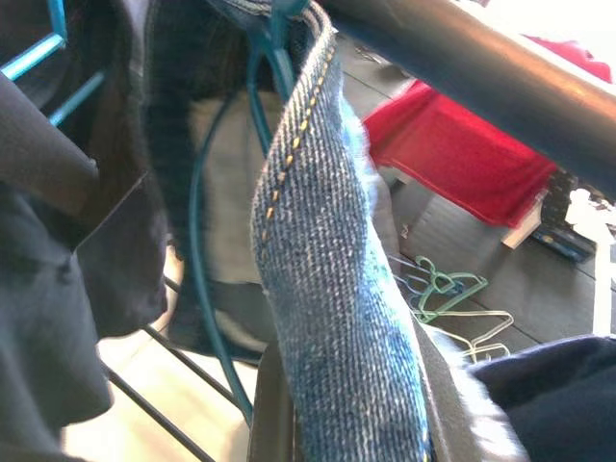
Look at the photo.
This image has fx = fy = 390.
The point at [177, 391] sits eighty-two centimetres from the camera.
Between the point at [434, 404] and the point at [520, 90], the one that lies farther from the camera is the point at [520, 90].
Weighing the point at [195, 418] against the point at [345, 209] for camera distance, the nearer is the point at [345, 209].
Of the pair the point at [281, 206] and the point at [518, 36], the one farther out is the point at [518, 36].
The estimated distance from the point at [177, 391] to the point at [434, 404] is eighty-seven centimetres.
